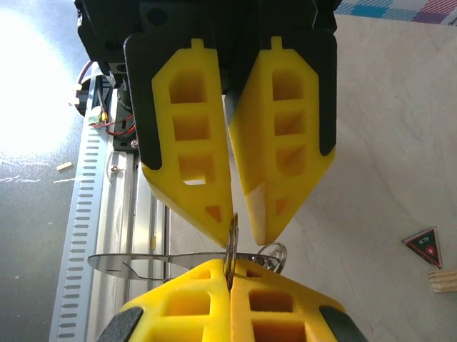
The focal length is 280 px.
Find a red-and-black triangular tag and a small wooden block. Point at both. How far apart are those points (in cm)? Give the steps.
Red-and-black triangular tag: at (423, 244), depth ≈ 44.2 cm
Small wooden block: at (443, 281), depth ≈ 41.9 cm
Gap across the image ≈ 5.2 cm
Depth gap = 44.2 - 41.9 = 2.3 cm
Total distance = √(gap across the image² + depth gap²) = √(5.2² + 2.3²) = 5.7 cm
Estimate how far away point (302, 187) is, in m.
0.093
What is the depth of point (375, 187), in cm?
47.6
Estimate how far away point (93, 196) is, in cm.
40.0
